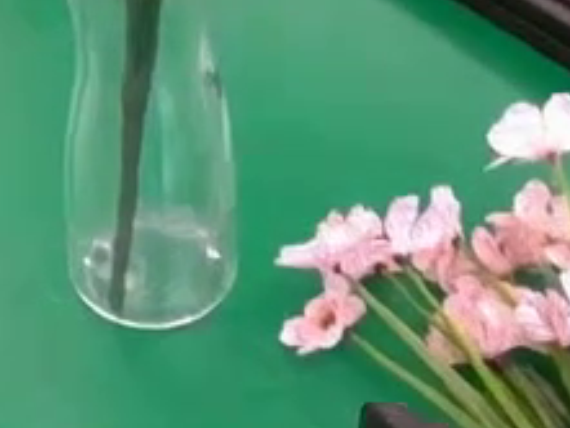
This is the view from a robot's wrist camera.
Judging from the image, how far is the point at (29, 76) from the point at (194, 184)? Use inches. 6.3 in.
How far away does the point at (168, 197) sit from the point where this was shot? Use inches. 10.3 in.
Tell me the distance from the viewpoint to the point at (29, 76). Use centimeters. 38.3 cm.
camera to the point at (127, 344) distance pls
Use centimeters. 28.5 cm.
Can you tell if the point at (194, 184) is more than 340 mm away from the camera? No.
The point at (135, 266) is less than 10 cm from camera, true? No.
